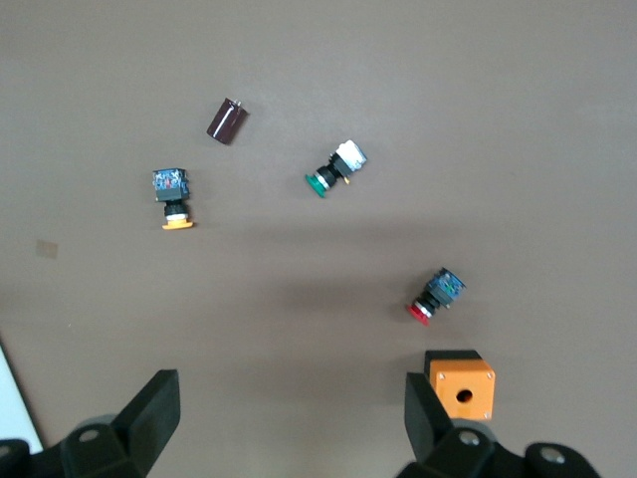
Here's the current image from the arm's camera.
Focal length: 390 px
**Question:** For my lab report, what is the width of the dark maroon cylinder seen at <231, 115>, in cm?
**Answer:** 3.1 cm

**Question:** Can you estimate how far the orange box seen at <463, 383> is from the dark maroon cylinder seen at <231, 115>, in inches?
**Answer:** 18.2 in

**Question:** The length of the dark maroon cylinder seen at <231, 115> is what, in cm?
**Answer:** 5.5 cm

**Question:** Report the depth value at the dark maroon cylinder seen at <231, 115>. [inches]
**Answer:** 19.0 in

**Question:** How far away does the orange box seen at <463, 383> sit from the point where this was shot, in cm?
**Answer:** 51.0 cm

